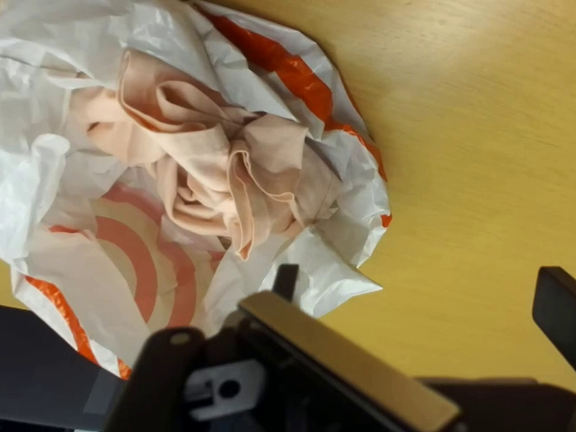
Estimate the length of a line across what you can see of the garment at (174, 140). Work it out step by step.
Actual span ≈ 18.6 cm
Opposite edges: (78, 90), (323, 218)
Span in pixels = sqrt((323 - 78)^2 + (218 - 90)^2) = 276 px
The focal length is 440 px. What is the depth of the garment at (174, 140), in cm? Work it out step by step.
Distance from the camera = focal length * actual span / span in pixels = 440 * 18.6 / 276 = 29.7 cm
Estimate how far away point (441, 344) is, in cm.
70.0
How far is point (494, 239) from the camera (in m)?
0.48
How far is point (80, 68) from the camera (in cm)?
24.8
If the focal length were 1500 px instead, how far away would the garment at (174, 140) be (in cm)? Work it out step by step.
Distance from the camera = focal length * actual span / span in pixels = 1500 * 18.6 / 276 = 101.1 cm
